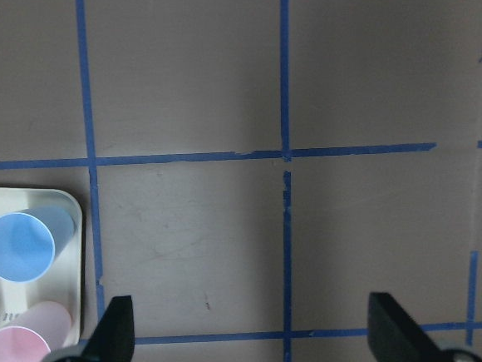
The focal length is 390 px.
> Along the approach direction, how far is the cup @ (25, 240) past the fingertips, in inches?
Approx. 11.3 in.
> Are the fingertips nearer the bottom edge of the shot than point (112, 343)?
No.
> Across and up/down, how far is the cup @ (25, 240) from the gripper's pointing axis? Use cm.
Left by 24.3 cm and down by 6.7 cm.
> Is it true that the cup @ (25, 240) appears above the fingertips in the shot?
Yes.
